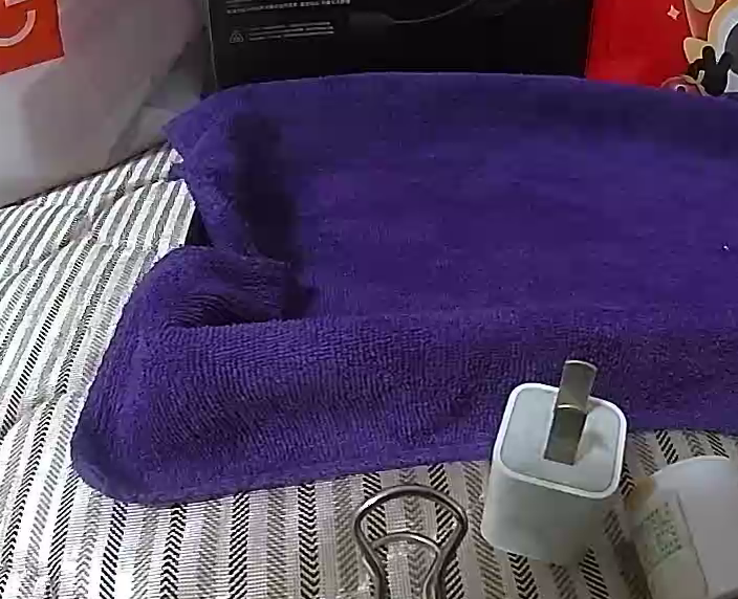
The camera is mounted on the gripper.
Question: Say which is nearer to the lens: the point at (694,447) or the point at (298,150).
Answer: The point at (694,447)

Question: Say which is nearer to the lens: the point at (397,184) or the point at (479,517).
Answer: The point at (479,517)

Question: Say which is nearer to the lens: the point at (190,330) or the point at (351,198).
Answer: The point at (190,330)

